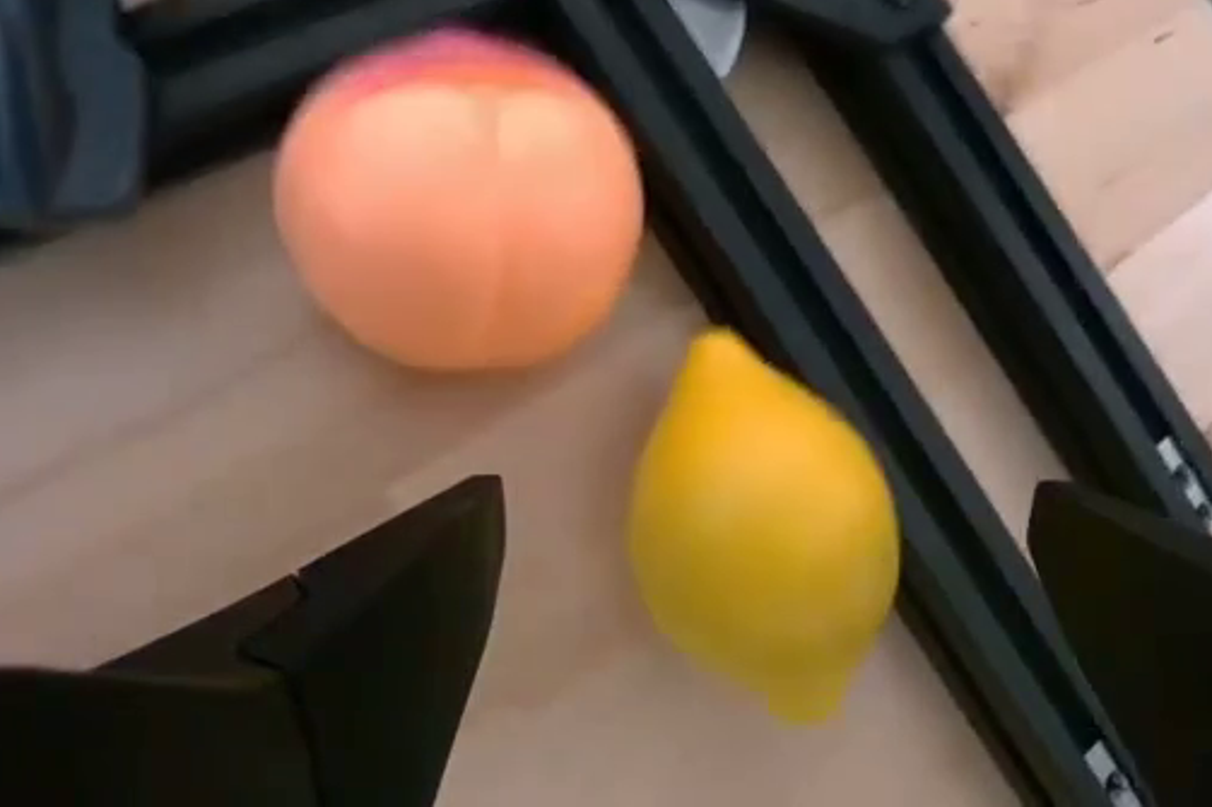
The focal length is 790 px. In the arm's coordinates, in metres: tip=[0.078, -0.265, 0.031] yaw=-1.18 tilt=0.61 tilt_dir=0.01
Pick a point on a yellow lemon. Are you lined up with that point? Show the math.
Yellow lemon: at (765, 531)
Going straight down, the gripper lands at: (738, 515)
Error right in the picture ≈ 0.004 m
Error up in the picture ≈ -0.003 m
Picture right, in the arm's axes = (cos(yaw), sin(yaw)) = (cos(-1.18), sin(-1.18)) = (0.381, -0.925)
Picture up, in the arm's axes = (-sin(yaw), cos(yaw)) = (0.925, 0.381)
Move = error right × picture right + error up × picture up = 0.004 × (0.381, -0.925) + (-0.003) × (0.925, 0.381) = (-0.001, -0.005) m
New position = tip + move = (0.078, -0.265) + (-0.001, -0.005) = (0.077, -0.270) m
Length of the move = √((-0.001)² + (-0.005)²) = 0.005 m
Lined up (within 0.02 m)? 0.005 < 0.02, so yes
